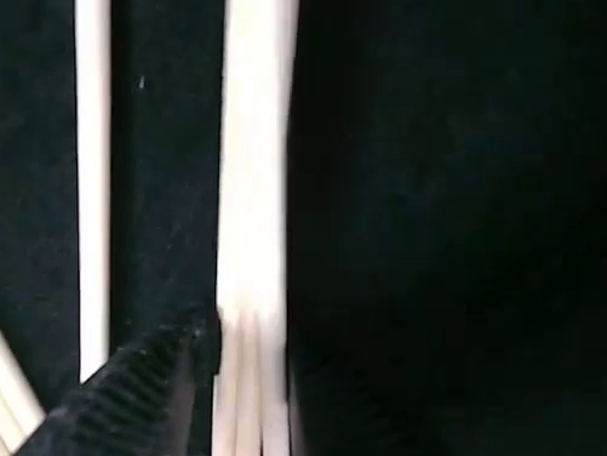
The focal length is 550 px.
(1) The point at (429, 239) — depth? (in cm)
Solution: 11.5
(2) If I'm looking through this camera, how far away is the point at (195, 137)? (in cm)
Solution: 10.6
(3) So how far away from us is the point at (578, 167) in this picture? (in cm)
Solution: 11.2
(4) how far is it the point at (578, 167) to the point at (470, 46)
(in cm)
Solution: 3.3
(5) Along the viewing direction, how far away is the point at (470, 46)? (in cm)
Solution: 10.4
(6) Checking: how far is the point at (107, 332) from my camera right now? (in cm)
Solution: 11.9
(7) Report the depth value at the point at (383, 142). (in cm)
Solution: 10.8
